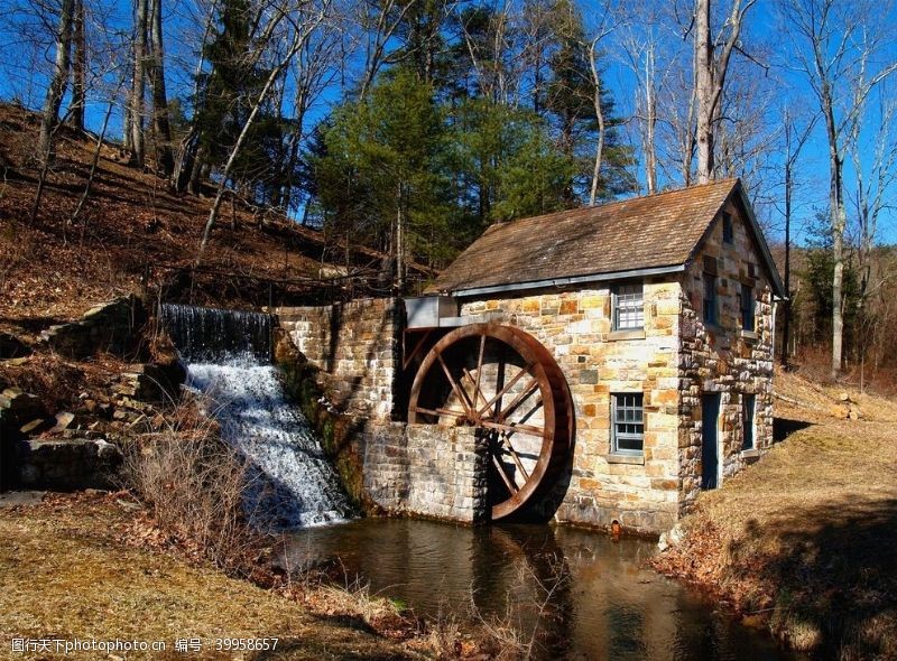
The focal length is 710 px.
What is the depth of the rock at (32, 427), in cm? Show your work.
Edges: (21, 433), (43, 418)
Physical span ~ 33.2 cm
Span in pixels = sqrt((43 - 21)**2 + (433 - 418)**2) = 27 px
Depth = focal length * physical span / span in pixels = 710 * 33.2 / 27 = 873.0 cm
